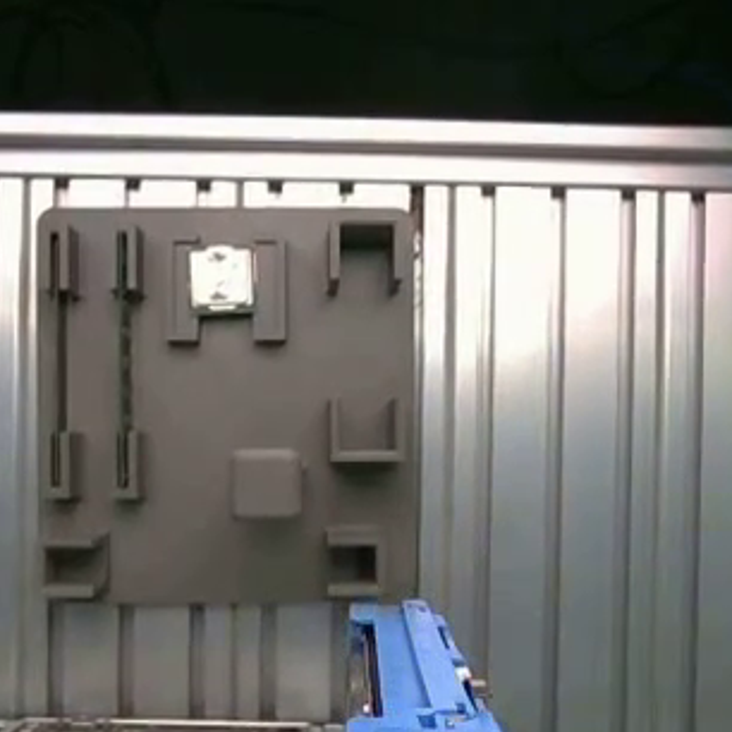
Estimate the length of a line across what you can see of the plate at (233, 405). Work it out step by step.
True size ≈ 21.6 cm
Opposite edges: (229, 209), (229, 601)
Size in pixels = 601 - 209 = 392 px
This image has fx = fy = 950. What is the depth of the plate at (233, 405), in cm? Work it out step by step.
Depth = focal length · true size / size in pixels = 950 · 21.6 / 392 = 52.3 cm
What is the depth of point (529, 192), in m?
0.53
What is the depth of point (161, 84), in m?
1.33
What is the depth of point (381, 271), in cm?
52.4
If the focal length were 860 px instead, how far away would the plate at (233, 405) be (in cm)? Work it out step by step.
Depth = focal length · true size / size in pixels = 860 · 21.6 / 392 = 47.4 cm
